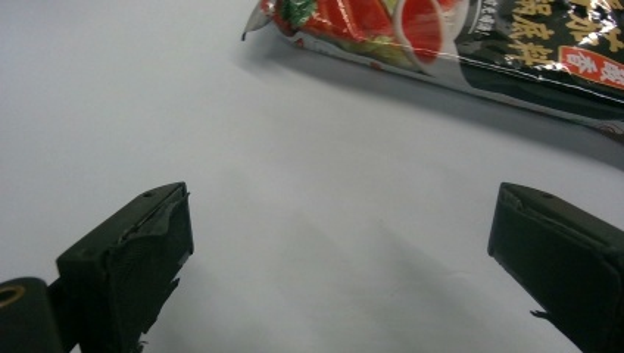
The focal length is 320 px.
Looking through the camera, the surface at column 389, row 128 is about 161 mm away.
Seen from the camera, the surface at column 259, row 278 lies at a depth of 129 mm.
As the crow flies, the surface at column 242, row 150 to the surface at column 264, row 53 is 66 mm.
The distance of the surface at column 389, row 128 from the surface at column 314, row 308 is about 92 mm.
